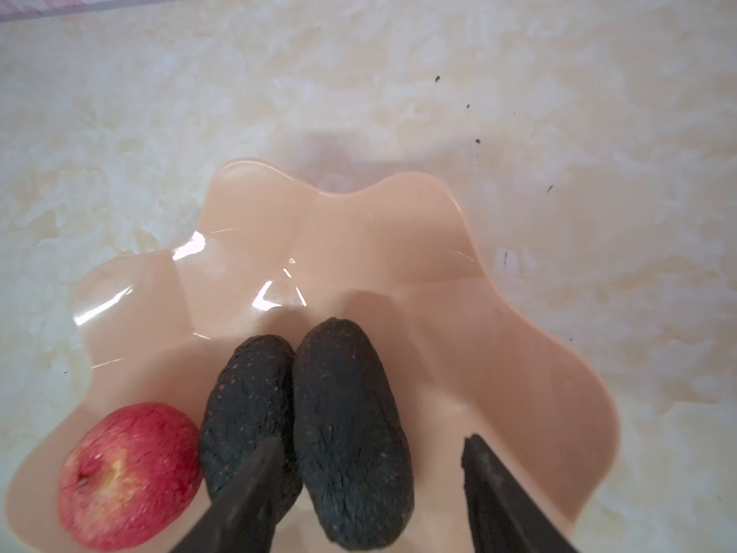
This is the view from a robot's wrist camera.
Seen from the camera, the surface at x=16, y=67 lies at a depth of 0.329 m.
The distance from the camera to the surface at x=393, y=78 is 0.225 m.
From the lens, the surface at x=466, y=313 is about 0.141 m away.
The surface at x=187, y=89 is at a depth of 0.268 m.
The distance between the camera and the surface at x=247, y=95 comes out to 0.252 m.
